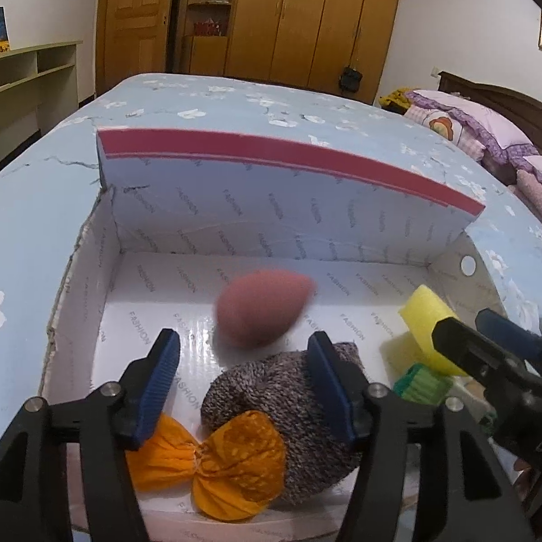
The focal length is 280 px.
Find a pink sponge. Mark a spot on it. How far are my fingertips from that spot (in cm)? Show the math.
Where the fingertips would meet: at (241, 336), depth ≈ 13.1 cm
Pink sponge: at (260, 308), depth ≈ 12.6 cm
Ahead = object depth - fingertip depth = 12.6 - 13.1 = -0.5 cm
Right of the fingertips ≈ 0.9 cm
Down from the fingertips ≈ -1.5 cm
Distance = sqrt(ahead^2 + right^2 + down^2) = sqrt((-0.5)^2 + 0.9^2 + (-1.5)^2) = 1.8 cm
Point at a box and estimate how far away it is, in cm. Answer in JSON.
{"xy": [289, 208], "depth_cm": 16.7}
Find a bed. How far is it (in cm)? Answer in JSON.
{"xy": [6, 245], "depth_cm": 17.1}
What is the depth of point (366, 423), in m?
0.063
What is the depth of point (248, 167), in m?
0.139
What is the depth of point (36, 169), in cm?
26.6
